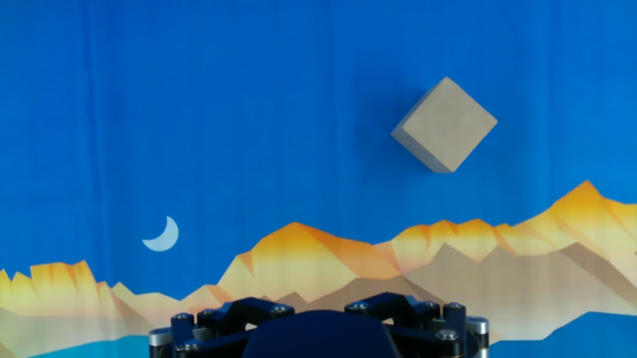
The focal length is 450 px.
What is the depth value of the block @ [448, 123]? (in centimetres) 38.6 centimetres
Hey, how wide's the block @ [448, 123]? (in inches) 2.4 inches
